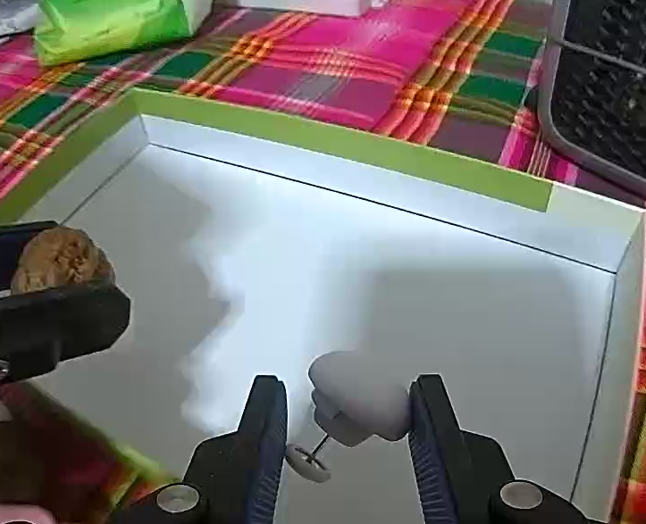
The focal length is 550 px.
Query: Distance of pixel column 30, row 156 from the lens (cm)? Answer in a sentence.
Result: Measured from the camera, pixel column 30, row 156 is 29 cm away.
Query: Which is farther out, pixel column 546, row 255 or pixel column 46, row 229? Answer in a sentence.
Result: Of pixel column 546, row 255 and pixel column 46, row 229, the more remote from the camera is pixel column 546, row 255.
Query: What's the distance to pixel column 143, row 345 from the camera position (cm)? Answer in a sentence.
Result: Seen from the camera, pixel column 143, row 345 lies at a depth of 19 cm.
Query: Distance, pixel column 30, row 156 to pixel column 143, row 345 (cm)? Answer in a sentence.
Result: The 3D distance between pixel column 30, row 156 and pixel column 143, row 345 comes to 17 cm.
